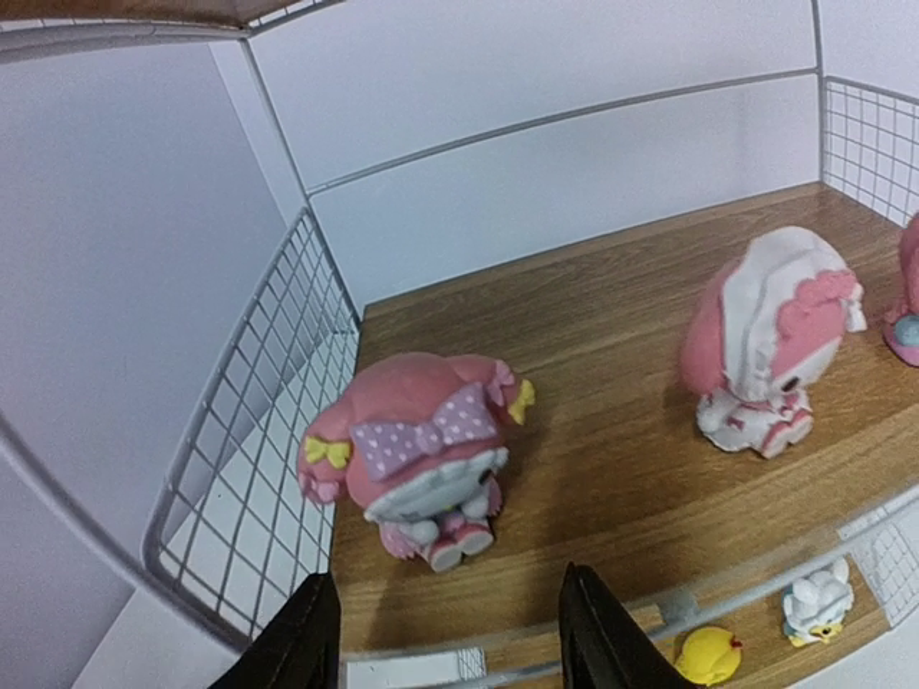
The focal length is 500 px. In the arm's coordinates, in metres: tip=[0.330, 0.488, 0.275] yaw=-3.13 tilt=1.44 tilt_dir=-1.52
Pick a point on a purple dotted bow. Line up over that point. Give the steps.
Purple dotted bow: pixel (391, 445)
Where the gripper would land: (480, 642)
Error right in the image: about -0.006 m
Error up in the image: about 0.027 m
Image right, in the arm's axes = (cos(yaw), sin(yaw)) = (cos(-3.13), sin(-3.13)) = (-1.000, -0.012)
Image up, in the arm's axes = (-sin(yaw), cos(yaw)) = (0.012, -1.000)
Move = error right * image right + error up * image up = -0.006 * (-1.000, -0.012) + 0.027 * (0.012, -1.000) = (0.006, -0.027) m
Goal = tip + move = (0.330, 0.488) + (0.006, -0.027) = (0.336, 0.461) m
Length of the move = sqrt(0.006^2 + (-0.027)^2) = 0.028 m
Lined up already (within 0.02 m)? 0.028 >= 0.02, so no
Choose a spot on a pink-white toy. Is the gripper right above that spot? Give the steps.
Pink-white toy: pixel (777, 309)
Where the gripper would land: (480, 642)
Error right in the image: about 0.083 m
Error up in the image: about 0.031 m
Image right, in the arm's axes = (cos(yaw), sin(yaw)) = (cos(-3.13), sin(-3.13)) = (-1.000, -0.012)
Image up, in the arm's axes = (-sin(yaw), cos(yaw)) = (0.012, -1.000)
Move = error right * image right + error up * image up = 0.083 * (-1.000, -0.012) + 0.031 * (0.012, -1.000) = (-0.083, -0.032) m
Goal = tip + move = (0.330, 0.488) + (-0.083, -0.032) = (0.247, 0.456) m
Length of the move = sqrt((-0.083)^2 + (-0.032)^2) = 0.089 m
Lined up (within 0.02 m)? 0.089 >= 0.02, so no
